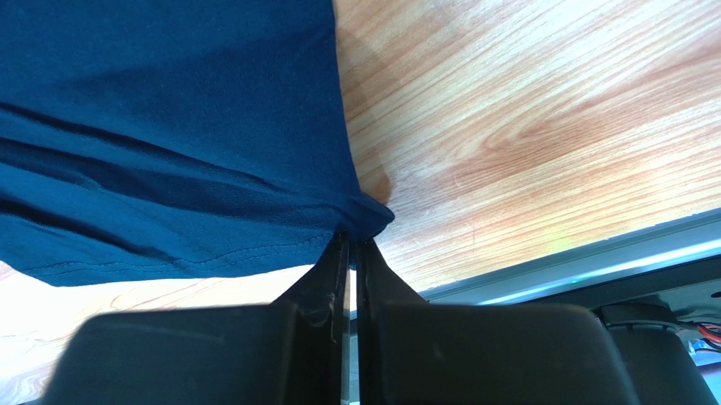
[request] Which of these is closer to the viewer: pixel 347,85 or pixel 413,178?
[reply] pixel 347,85
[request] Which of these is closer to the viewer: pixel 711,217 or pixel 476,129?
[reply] pixel 476,129
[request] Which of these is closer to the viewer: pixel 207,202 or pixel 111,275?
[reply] pixel 207,202
